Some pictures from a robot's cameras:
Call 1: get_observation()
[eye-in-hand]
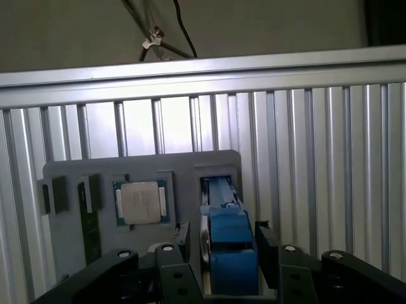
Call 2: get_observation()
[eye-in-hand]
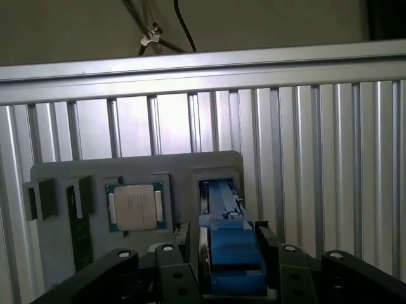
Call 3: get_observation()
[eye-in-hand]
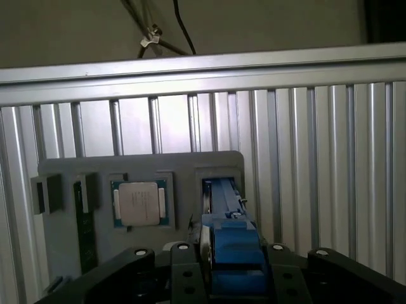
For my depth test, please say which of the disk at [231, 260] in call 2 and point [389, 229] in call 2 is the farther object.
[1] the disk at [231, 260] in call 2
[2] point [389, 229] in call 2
2
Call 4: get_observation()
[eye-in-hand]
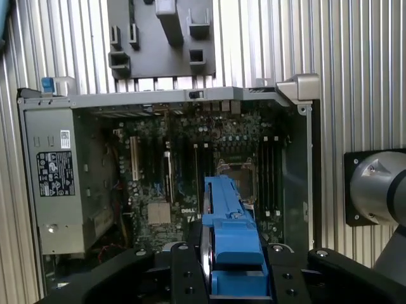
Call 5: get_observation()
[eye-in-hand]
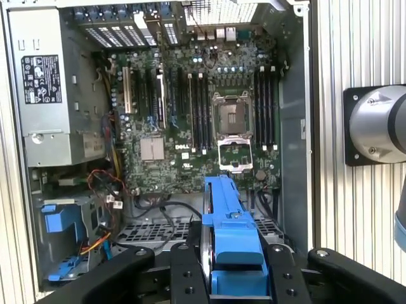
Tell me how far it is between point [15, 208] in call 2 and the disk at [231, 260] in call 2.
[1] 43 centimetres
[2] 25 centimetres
2
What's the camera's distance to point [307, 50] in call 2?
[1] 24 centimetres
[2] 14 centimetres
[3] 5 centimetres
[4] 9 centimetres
1
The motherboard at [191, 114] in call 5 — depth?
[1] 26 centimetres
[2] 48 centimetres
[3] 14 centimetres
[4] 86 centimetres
2
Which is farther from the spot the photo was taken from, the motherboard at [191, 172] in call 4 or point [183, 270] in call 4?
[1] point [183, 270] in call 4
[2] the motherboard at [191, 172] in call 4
2
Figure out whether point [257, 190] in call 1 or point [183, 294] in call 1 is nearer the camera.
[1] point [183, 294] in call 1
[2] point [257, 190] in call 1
1
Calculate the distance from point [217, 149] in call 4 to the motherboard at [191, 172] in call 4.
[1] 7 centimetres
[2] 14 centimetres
1
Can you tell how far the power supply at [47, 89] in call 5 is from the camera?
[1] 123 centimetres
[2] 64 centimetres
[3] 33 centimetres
3
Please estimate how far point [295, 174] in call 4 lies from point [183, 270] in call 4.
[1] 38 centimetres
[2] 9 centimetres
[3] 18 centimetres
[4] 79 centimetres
1
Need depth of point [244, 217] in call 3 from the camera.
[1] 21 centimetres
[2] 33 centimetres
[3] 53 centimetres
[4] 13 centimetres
4
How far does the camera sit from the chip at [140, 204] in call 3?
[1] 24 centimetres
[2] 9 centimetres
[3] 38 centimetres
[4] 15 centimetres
1
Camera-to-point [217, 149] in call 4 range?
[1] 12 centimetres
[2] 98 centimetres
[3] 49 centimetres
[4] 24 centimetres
3
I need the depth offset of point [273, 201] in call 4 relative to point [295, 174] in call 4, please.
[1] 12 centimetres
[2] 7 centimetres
2
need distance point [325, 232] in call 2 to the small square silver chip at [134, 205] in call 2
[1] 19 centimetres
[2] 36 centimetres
1
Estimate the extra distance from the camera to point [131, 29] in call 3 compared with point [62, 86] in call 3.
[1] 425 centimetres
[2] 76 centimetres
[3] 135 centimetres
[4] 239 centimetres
2
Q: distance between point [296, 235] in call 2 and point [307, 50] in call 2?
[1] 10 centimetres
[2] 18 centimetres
2
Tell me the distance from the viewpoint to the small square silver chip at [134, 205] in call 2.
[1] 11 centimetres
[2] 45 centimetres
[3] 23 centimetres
3
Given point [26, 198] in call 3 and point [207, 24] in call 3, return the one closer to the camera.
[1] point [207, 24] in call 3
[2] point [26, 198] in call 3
2
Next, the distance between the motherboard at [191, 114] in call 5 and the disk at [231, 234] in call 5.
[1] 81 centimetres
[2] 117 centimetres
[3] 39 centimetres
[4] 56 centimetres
3
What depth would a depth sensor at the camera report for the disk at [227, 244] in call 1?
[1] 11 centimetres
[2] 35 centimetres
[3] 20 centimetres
1
